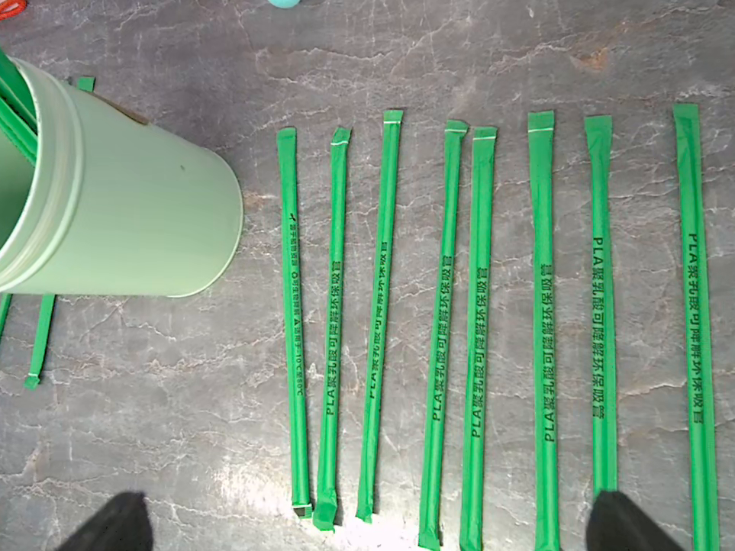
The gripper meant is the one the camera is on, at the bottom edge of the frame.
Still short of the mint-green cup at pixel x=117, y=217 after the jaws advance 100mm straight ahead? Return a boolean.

True

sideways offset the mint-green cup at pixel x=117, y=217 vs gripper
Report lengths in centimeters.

Around 13.1cm to the left.

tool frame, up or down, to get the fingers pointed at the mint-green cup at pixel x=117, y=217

It's down.

